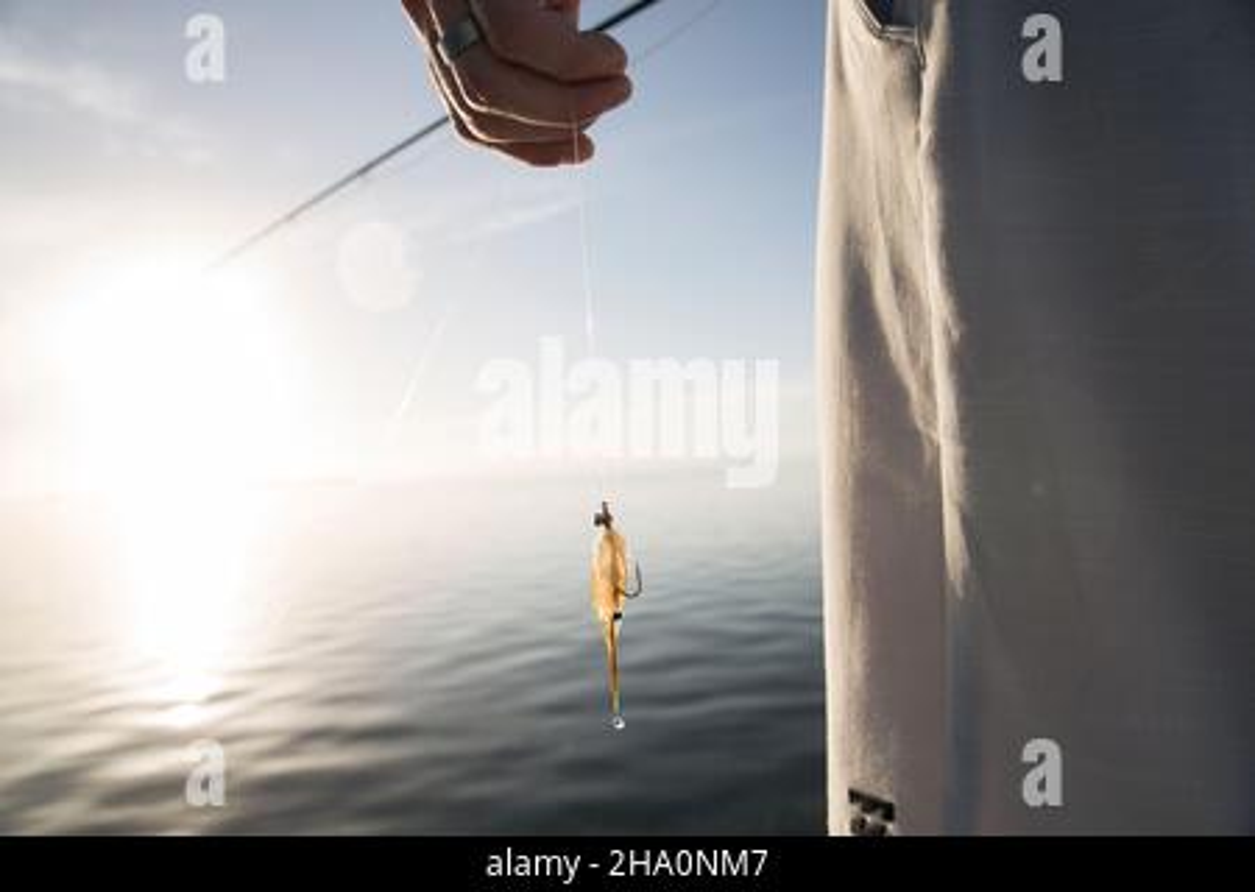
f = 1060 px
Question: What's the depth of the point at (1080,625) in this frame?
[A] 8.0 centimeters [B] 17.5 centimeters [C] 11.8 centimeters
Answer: B

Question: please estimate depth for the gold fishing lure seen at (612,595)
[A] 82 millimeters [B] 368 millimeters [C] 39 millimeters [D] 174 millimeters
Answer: B

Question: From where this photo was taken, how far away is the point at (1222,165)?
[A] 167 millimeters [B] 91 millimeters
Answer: A

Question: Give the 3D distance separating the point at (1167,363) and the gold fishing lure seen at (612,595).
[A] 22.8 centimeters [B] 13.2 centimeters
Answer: A

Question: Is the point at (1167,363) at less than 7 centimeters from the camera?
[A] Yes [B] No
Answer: B

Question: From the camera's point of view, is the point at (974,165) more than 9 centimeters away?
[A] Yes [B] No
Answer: A

